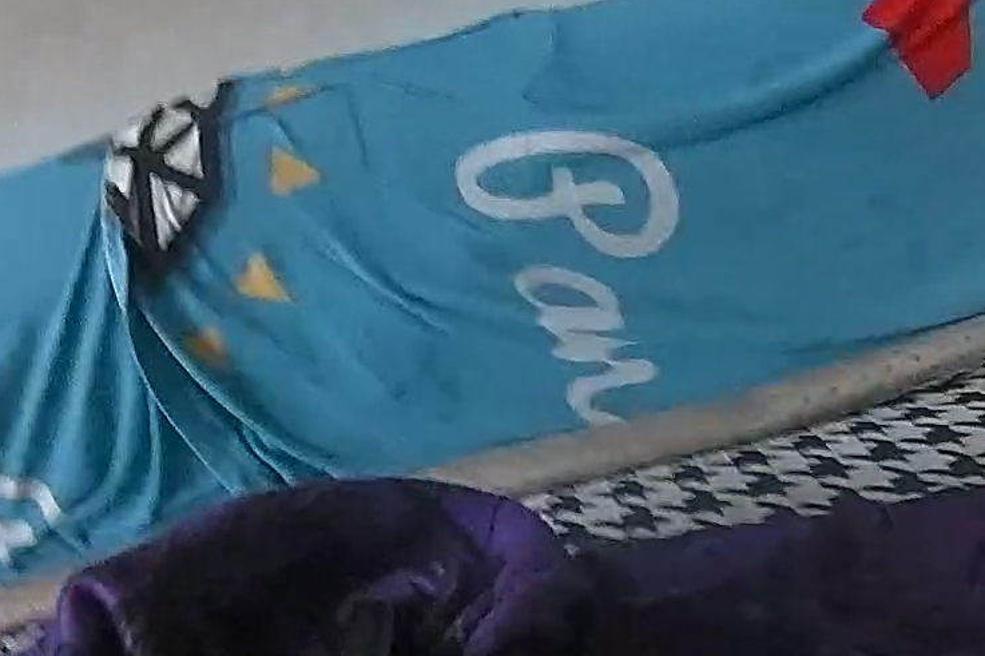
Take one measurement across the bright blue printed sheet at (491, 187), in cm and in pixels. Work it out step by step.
Actual size ≈ 17.1 cm
Edge pixels: (450, 34), (559, 435)
Size in the image = √((559 - 450)² + (435 - 34)²) = 416 px
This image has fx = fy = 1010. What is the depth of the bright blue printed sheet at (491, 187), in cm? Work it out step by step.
Depth = focal length × actual size / size in the image = 1010 × 17.1 / 416 = 41.5 cm
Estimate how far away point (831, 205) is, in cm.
38.2
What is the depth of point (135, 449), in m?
0.414
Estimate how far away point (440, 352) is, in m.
0.401
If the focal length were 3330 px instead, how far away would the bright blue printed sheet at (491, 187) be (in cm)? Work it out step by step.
Depth = focal length × actual size / size in the image = 3330 × 17.1 / 416 = 136.9 cm
